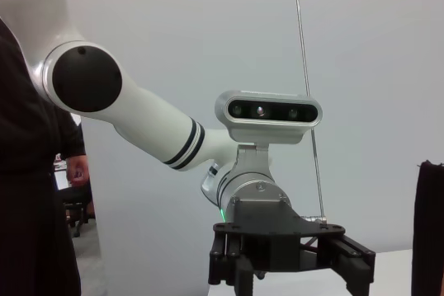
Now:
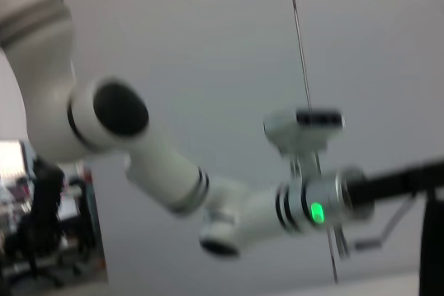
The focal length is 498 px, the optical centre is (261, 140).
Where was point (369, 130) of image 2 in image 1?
[366, 103]
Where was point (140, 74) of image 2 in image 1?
[135, 40]
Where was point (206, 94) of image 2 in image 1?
[202, 62]
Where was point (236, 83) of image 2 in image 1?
[233, 52]
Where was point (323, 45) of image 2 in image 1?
[322, 15]
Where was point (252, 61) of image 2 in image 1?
[249, 29]
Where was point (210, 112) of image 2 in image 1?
[205, 81]
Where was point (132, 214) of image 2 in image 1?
[125, 182]
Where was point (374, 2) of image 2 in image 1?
out of view
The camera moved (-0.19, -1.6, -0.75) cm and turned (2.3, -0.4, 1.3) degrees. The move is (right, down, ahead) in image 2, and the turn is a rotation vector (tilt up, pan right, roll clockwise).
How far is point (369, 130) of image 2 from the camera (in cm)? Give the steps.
Match in image 1: (366, 103)
Lens distortion: small
Without the rotation = (366, 103) rotated by (-2.3, 0.4, -1.3) degrees = (369, 121)
Shift in y = 121 - 130 = -9 px, too small to triangulate
Depth by eye ≈ 82.8 cm
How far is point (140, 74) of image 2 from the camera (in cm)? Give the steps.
Match in image 1: (135, 40)
Lens distortion: small
Without the rotation = (135, 40) rotated by (-2.3, 0.4, -1.3) degrees = (138, 64)
Shift in y = 64 - 74 = -10 px
Pixels from centre = 64 - 140 = -76 px
Depth = (focal length × move down - pixels from centre × move ahead) / shift = (498 × (-1.6) - (-76) × (-0.75)) / (-10) = (-796.8 - 57) / (-10) = -853.8 / (-10) = 85.4 cm
